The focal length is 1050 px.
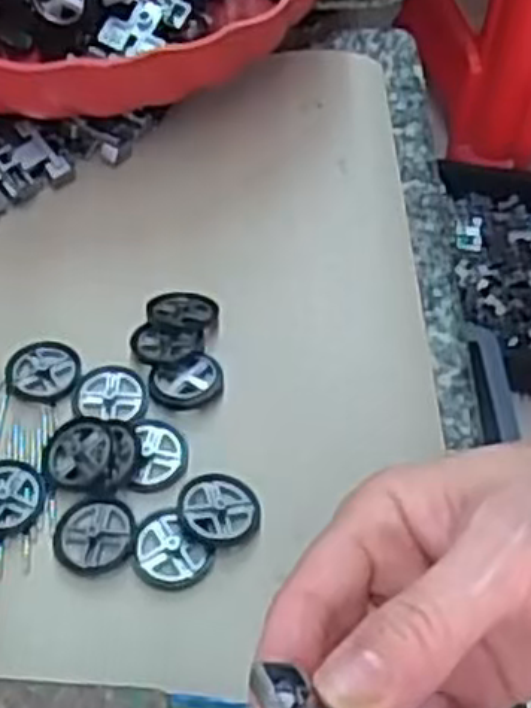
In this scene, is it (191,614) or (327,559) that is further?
(191,614)

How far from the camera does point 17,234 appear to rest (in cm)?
44.5

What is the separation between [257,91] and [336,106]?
37mm

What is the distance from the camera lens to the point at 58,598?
0.345 metres

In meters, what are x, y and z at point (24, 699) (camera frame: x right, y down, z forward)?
(-0.064, 0.091, 0.284)

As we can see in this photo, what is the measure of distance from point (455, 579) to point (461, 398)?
15.3cm

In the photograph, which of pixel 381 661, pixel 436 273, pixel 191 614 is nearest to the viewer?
pixel 381 661

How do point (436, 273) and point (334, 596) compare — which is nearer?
point (334, 596)

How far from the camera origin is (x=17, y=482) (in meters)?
0.364

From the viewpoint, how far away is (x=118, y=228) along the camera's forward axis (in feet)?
1.493

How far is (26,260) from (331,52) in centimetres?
17.8

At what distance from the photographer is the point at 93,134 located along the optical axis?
0.465 metres

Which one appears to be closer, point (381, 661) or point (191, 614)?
point (381, 661)

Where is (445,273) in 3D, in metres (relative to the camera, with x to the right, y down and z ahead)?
(0.073, -0.033, 0.428)

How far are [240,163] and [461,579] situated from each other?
263 millimetres

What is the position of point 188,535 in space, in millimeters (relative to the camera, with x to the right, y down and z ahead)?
(-26, 60, 353)

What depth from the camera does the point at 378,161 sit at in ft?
1.535

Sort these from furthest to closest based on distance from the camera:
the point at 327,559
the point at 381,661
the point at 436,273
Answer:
1. the point at 436,273
2. the point at 327,559
3. the point at 381,661

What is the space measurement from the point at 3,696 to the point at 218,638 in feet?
0.252

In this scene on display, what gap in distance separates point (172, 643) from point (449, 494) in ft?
0.376

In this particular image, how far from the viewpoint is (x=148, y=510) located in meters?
0.359

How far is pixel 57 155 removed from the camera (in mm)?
447

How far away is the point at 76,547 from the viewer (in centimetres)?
35.2
